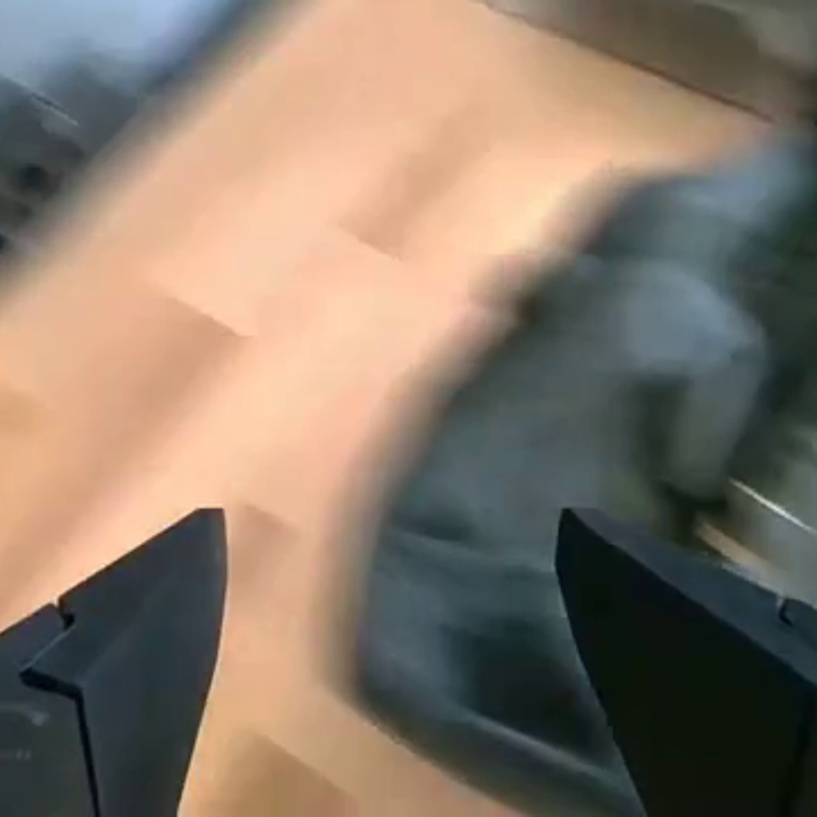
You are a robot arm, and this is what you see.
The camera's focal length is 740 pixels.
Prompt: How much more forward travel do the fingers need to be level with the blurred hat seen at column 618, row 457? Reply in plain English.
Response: The gripper's remaining advance to be level with the blurred hat seen at column 618, row 457 is 16.7 cm.

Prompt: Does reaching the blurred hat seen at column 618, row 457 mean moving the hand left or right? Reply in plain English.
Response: For alignment with the blurred hat seen at column 618, row 457, the direction of travel is right.

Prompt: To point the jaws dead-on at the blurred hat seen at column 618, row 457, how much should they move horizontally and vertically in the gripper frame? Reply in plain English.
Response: The in-plane displacement from the gripper axis to the blurred hat seen at column 618, row 457 amounts to 9.9 cm right and 6.3 cm down.

